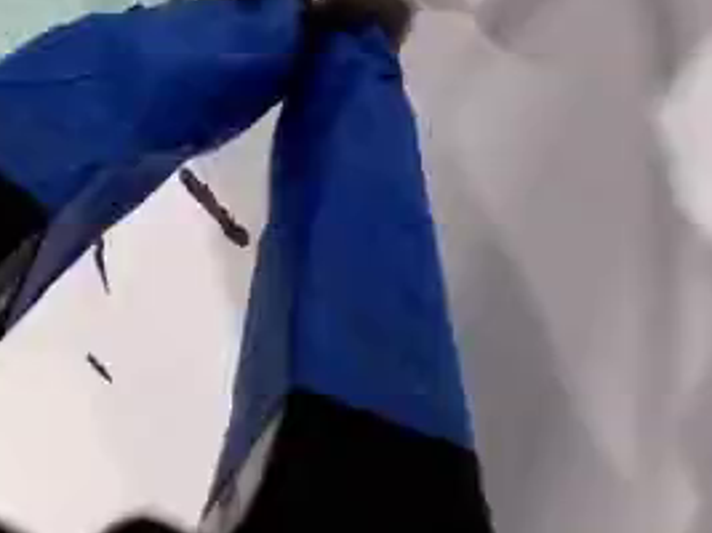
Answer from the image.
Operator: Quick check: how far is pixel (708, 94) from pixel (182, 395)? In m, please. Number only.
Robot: 0.108
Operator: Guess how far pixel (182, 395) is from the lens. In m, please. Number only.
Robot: 0.236
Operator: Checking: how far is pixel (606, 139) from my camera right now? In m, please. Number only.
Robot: 0.185
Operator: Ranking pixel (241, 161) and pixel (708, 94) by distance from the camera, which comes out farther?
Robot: pixel (241, 161)
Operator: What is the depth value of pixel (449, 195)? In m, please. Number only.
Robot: 0.200
